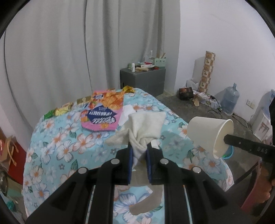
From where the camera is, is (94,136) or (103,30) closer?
(94,136)

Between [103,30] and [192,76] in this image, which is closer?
[103,30]

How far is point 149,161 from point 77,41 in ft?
3.860

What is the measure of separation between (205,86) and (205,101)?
0.948 feet

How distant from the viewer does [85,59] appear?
2.940 ft

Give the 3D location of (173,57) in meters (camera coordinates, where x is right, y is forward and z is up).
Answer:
(0.496, 1.268, 0.816)

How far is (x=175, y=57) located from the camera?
1237 millimetres

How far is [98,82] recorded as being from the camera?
3.592ft

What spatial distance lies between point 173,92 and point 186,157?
1454mm

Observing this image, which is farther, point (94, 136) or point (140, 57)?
point (140, 57)

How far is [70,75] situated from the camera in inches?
34.75

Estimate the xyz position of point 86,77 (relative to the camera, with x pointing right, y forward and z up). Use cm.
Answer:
(-55.4, 100.2, 42.1)

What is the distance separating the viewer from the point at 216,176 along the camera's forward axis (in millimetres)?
168

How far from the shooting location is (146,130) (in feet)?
0.414

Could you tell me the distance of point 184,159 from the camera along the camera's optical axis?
0.219 meters

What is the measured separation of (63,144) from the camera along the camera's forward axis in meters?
0.245

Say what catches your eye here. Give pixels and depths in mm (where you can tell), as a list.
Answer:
- pink snack bag (102, 112): 346 mm
- white paper (127, 112)
- grey cabinet (142, 80): 1175 mm
- floral table (56, 148): 231 mm
- water jug (229, 99)
- crumpled white cloth (144, 127): 129 mm

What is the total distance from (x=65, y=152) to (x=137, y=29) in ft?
4.901
